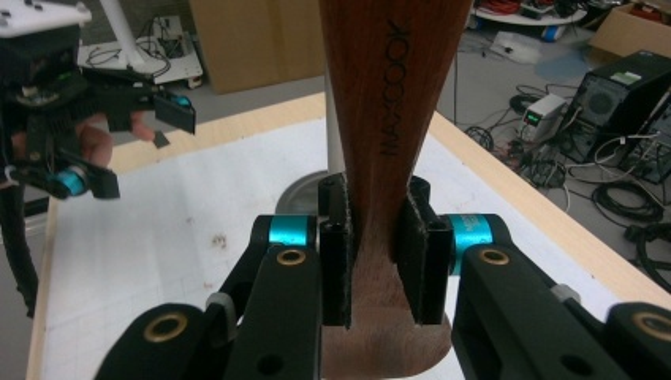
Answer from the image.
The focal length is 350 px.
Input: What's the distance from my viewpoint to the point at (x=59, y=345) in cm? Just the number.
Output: 30.6
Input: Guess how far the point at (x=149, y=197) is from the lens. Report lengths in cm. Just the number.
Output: 43.6
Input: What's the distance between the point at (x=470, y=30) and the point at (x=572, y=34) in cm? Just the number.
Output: 74.1
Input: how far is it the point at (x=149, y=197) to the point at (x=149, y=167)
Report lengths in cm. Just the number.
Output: 6.1
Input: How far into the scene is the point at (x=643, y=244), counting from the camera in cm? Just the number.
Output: 114.6
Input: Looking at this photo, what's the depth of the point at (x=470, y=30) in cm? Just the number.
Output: 254.9
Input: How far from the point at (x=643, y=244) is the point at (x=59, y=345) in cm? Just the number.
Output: 153.1
